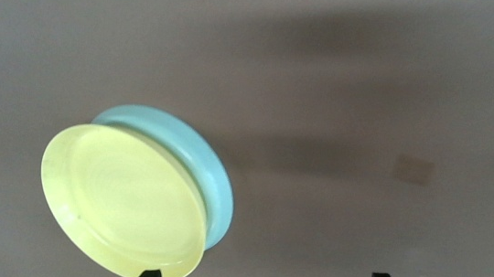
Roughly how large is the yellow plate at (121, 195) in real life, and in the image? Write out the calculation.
Real span ≈ 17.4 cm
Edges: (58, 134), (193, 269)
Apparent span = √((193 - 58)² + (269 - 134)²) = 191 px
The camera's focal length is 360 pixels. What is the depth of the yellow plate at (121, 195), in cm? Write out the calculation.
Distance from the camera = focal length · real span / apparent span = 360 · 17.4 / 191 = 32.8 cm
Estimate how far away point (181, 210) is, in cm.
33.6
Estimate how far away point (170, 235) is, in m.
0.35
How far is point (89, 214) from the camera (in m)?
0.37
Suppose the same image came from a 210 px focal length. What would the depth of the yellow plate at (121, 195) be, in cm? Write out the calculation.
Distance from the camera = focal length · real span / apparent span = 210 · 17.4 / 191 = 19.1 cm
